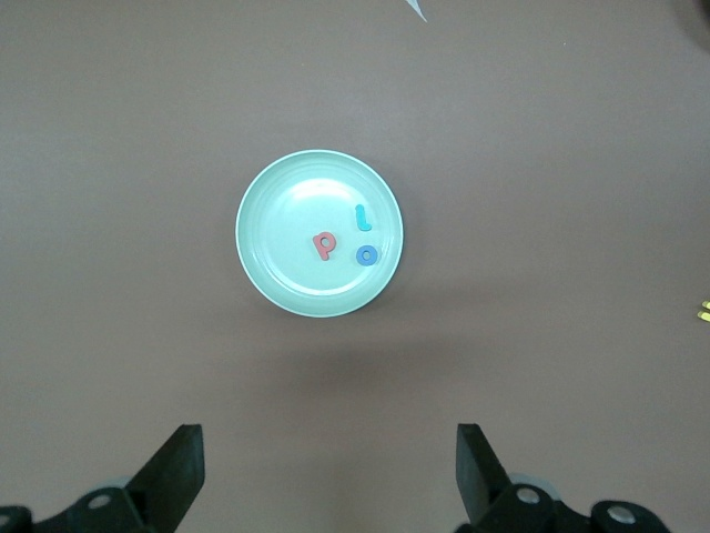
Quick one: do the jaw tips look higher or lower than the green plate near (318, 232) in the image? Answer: lower
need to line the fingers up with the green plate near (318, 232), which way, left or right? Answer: left
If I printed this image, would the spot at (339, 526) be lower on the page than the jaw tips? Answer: yes
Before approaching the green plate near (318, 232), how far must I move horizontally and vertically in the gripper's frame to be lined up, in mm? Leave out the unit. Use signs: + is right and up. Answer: [-39, 77]
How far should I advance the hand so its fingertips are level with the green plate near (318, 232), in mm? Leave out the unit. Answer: 369
